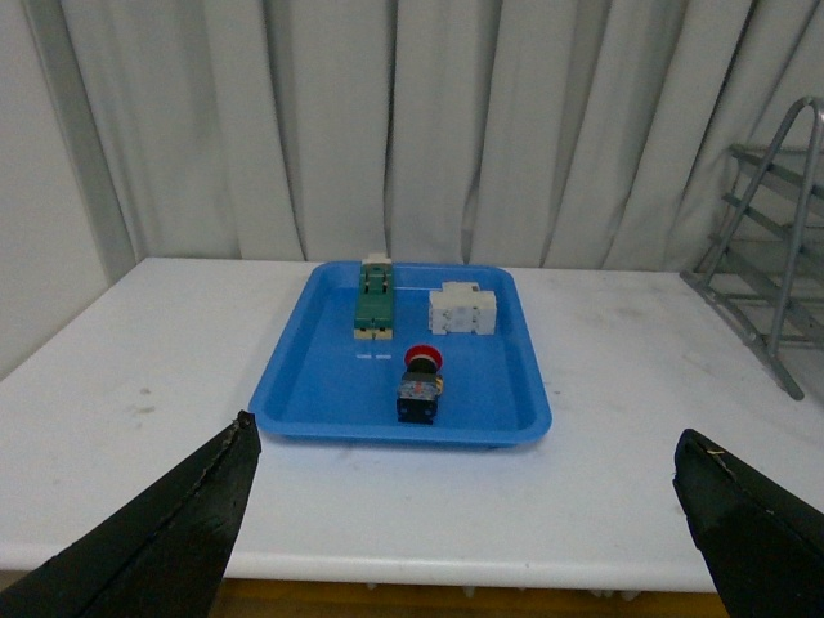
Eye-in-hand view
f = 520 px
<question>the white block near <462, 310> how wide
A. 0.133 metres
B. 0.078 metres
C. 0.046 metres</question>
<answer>B</answer>
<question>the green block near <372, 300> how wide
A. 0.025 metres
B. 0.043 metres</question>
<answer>B</answer>
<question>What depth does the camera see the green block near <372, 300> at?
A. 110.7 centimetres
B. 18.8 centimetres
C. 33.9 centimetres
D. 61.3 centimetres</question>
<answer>D</answer>
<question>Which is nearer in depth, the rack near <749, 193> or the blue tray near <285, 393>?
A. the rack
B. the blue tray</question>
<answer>B</answer>
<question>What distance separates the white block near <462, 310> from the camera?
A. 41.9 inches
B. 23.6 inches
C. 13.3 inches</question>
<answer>B</answer>
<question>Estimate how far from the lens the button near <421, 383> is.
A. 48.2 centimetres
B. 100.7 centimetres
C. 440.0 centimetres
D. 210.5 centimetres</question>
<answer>A</answer>
